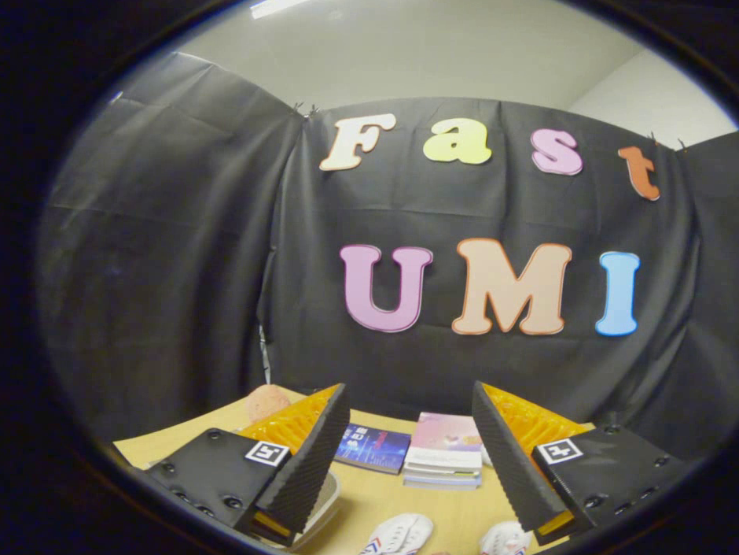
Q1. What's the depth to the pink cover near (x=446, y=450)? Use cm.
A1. 40.4 cm

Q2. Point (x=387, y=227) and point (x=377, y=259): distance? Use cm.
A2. 12.7 cm

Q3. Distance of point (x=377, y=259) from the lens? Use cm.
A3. 83.4 cm

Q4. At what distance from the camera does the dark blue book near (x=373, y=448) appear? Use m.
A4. 0.486 m

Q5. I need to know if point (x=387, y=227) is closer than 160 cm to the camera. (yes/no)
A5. yes

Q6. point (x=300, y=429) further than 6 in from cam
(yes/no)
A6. no

